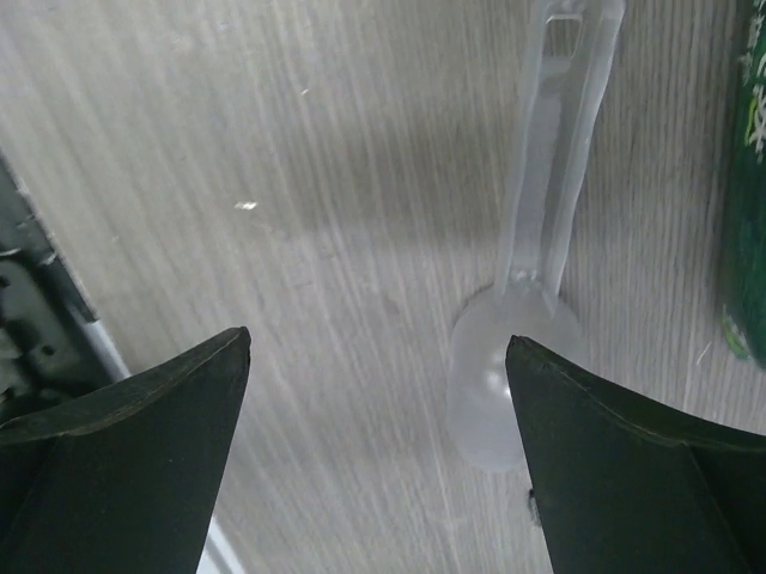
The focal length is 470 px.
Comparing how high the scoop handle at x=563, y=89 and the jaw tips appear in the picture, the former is higher.
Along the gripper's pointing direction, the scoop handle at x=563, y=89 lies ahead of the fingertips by 3.4 inches.
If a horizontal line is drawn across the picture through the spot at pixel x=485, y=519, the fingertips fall above it.
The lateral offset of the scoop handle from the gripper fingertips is 2.7 inches right.
